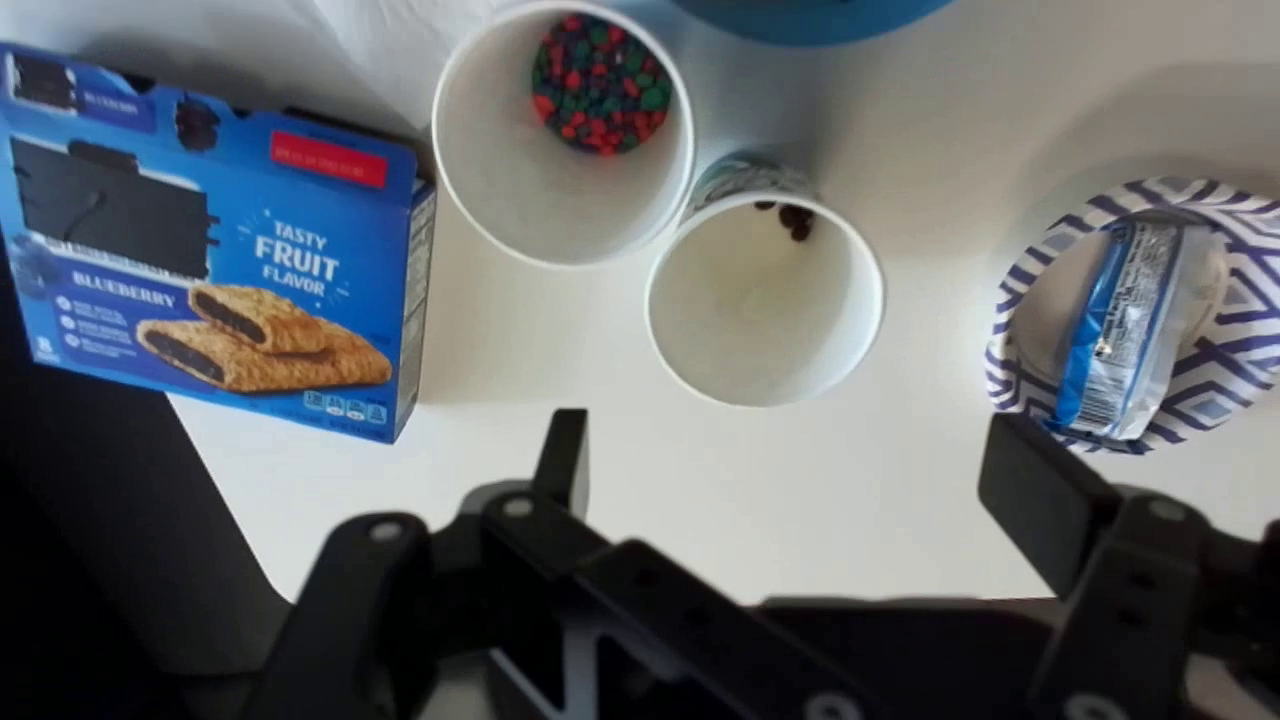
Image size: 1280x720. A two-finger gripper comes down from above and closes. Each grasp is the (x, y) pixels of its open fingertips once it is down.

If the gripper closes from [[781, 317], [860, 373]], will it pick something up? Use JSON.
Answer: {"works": true}

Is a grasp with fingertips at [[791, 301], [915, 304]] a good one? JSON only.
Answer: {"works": true}

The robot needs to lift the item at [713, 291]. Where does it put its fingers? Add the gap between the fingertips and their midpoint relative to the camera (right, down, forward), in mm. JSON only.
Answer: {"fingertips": [[637, 174], [723, 252]], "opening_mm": 48, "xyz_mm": [15, -60, 296]}

